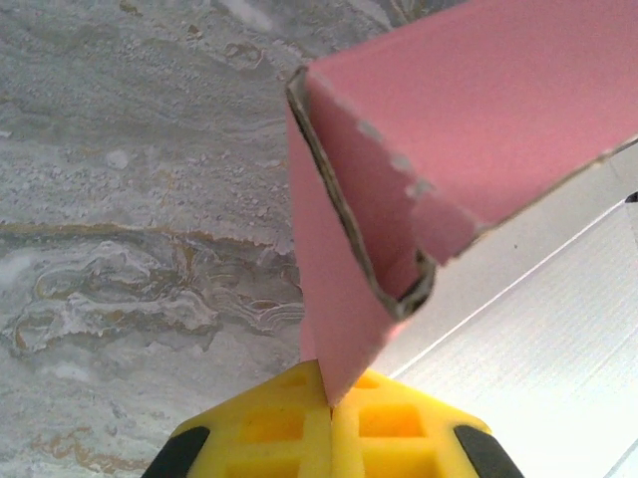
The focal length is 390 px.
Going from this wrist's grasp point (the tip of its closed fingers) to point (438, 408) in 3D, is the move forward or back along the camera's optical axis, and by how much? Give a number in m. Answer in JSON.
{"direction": "back", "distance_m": 0.025}

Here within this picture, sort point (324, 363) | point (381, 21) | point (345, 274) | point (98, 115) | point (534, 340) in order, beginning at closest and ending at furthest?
point (345, 274) → point (324, 363) → point (534, 340) → point (98, 115) → point (381, 21)

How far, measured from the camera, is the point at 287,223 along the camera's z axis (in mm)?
240

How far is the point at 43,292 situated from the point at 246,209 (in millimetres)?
114

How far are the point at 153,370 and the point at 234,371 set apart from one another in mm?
45

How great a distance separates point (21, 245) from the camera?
0.20 metres

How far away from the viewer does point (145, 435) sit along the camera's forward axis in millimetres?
216

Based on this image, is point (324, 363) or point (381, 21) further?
point (381, 21)

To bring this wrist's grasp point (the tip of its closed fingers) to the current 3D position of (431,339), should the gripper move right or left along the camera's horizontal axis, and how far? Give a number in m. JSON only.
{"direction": "right", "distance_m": 0.043}

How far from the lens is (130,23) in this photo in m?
0.21

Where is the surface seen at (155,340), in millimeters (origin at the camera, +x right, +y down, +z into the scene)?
(-94, 56, 217)

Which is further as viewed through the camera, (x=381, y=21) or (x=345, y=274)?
(x=381, y=21)

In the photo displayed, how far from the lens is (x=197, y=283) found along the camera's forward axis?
224 millimetres

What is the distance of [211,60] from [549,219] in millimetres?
202

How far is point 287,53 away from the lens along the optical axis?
23.8 centimetres

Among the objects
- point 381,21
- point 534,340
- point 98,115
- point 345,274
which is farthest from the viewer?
point 381,21

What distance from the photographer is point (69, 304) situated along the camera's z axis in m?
0.20

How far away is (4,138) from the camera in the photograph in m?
0.19

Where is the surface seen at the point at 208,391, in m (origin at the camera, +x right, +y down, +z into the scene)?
(-0.067, 0.089, 0.227)

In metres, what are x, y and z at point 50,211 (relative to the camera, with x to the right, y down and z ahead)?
(-0.142, -0.015, 0.200)

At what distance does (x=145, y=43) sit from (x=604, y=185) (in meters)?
0.26

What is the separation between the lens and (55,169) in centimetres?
20.1

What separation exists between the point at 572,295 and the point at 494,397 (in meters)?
0.06

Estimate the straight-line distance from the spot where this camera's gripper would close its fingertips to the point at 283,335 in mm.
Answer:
151

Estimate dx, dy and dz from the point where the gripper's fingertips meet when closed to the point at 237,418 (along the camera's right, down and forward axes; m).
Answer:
(-0.016, -0.005, -0.027)

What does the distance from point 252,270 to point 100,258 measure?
0.08 metres

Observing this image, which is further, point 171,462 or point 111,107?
point 111,107
